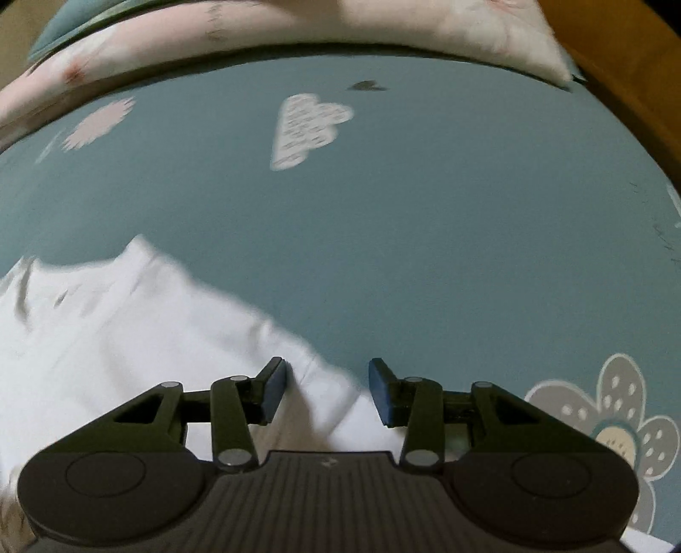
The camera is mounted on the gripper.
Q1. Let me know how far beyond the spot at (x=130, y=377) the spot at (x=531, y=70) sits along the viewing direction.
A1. 8.2 in

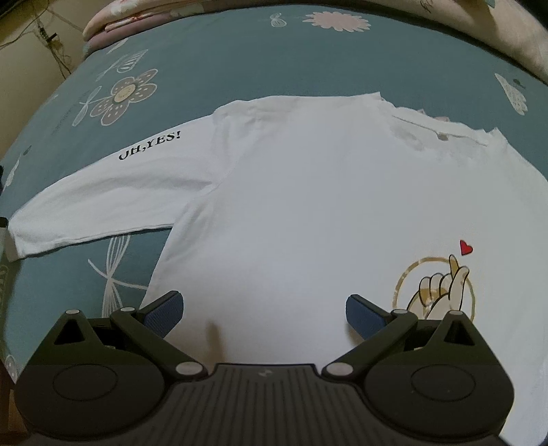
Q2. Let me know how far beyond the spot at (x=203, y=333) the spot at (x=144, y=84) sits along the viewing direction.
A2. 7.8 in

